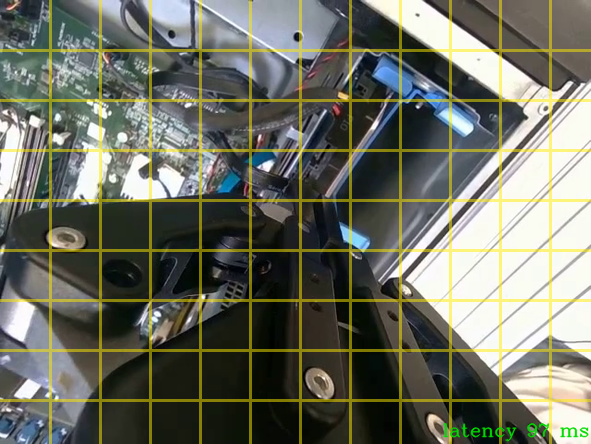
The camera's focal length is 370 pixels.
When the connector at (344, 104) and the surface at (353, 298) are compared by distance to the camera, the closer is the surface at (353, 298).
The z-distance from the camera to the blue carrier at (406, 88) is 14.8 cm.
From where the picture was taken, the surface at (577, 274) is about 36.1 cm away.
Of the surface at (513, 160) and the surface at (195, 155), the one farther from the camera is the surface at (195, 155).
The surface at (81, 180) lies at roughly 33.0 cm from the camera.
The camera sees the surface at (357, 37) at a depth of 16.1 cm.
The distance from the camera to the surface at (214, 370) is 6.8 cm.
